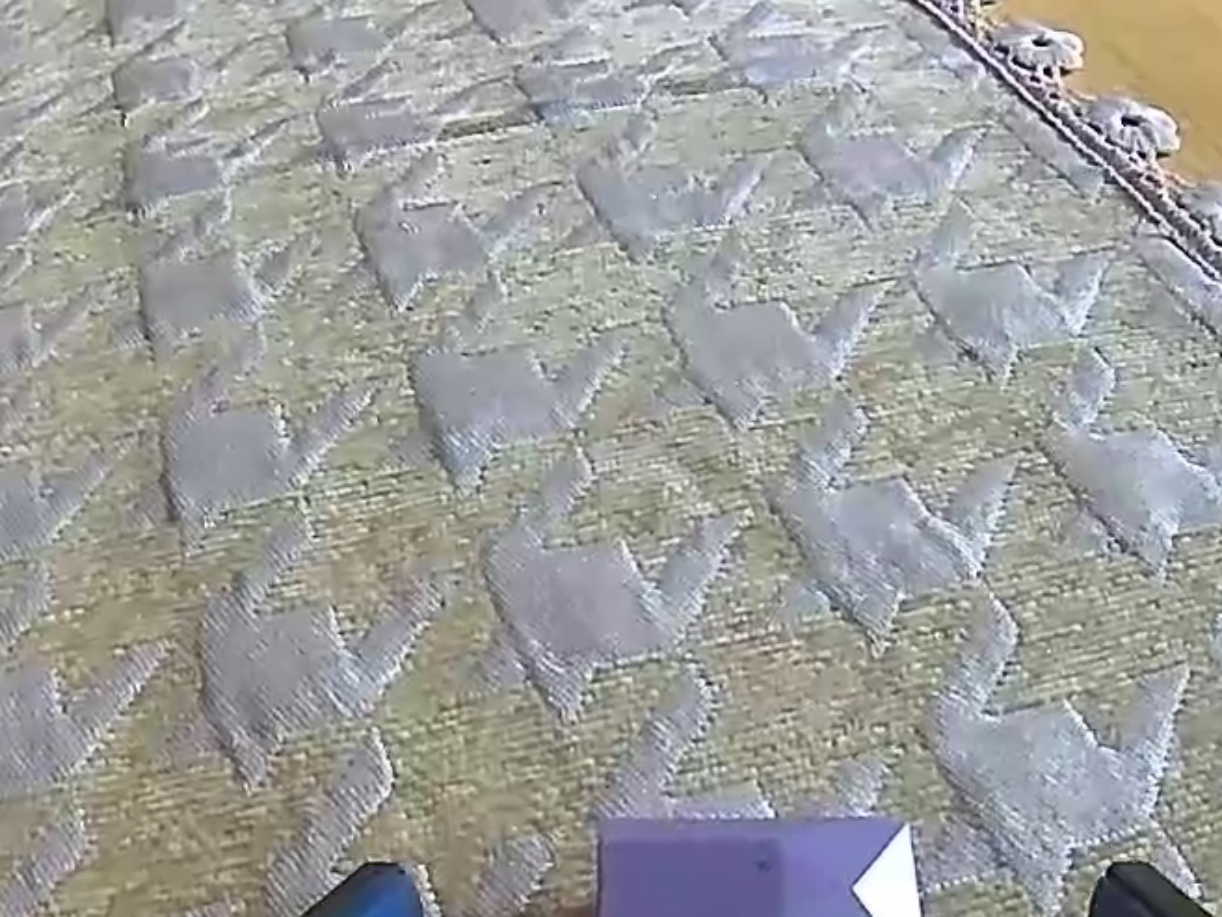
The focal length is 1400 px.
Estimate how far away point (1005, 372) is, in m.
0.228
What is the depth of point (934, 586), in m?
0.198
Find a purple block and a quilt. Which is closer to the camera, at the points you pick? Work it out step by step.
Purple block: pixel (756, 912), depth ≈ 14.8 cm
Quilt: pixel (400, 358), depth ≈ 23.0 cm
Depths: 14.8 < 23.0
Answer: purple block
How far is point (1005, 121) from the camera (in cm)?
27.8
